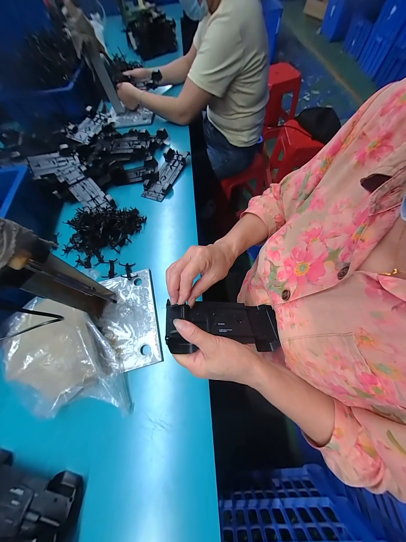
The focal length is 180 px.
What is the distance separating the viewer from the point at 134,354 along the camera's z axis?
33.4 centimetres

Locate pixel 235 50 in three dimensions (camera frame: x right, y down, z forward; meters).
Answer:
(0.093, -0.630, 0.518)

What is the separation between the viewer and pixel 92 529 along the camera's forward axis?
247mm

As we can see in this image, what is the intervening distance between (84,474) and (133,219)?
0.477 metres

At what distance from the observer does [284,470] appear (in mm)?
558

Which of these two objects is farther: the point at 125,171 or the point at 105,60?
the point at 105,60

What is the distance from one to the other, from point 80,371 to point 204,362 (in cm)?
22.6

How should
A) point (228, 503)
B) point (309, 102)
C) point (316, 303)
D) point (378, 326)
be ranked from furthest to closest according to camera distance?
point (309, 102)
point (228, 503)
point (316, 303)
point (378, 326)

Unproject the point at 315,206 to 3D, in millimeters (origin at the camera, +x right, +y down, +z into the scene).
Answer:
(145, -84, 234)

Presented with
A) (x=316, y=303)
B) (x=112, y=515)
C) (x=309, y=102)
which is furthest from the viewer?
(x=309, y=102)

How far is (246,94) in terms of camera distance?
0.630m

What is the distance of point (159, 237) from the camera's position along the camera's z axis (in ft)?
1.503

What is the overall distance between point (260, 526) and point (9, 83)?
5.078ft

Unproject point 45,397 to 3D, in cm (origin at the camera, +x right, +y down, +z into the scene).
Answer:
(-25.2, 20.1, 28.8)

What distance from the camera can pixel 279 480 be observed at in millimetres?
538

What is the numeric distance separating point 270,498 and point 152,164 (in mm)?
959

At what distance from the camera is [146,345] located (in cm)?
34.1

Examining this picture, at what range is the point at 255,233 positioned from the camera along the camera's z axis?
1.108 feet

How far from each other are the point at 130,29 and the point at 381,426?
1640 mm

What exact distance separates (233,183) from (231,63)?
1.574 feet

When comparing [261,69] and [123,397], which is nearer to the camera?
[123,397]

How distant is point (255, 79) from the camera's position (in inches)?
23.76

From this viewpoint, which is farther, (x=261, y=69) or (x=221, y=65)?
(x=261, y=69)
